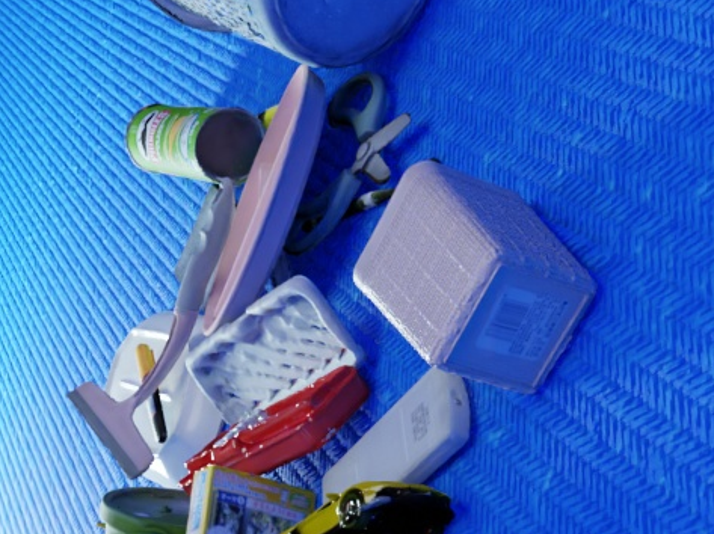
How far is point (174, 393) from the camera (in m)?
1.269
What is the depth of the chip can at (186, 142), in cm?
131.4
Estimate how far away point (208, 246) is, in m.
1.279
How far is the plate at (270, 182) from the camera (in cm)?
111.0
